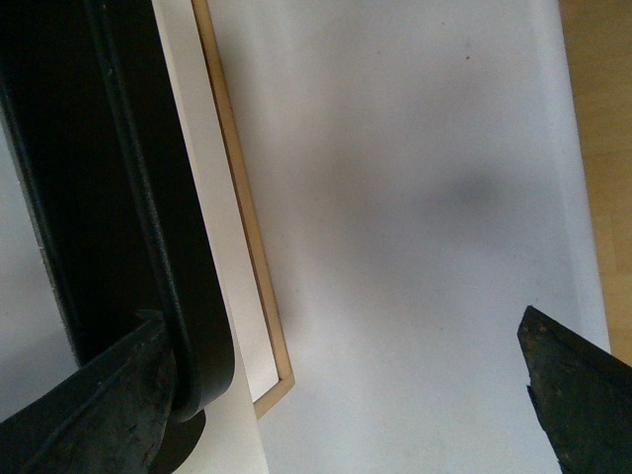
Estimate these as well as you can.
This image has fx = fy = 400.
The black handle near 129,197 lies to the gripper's left.
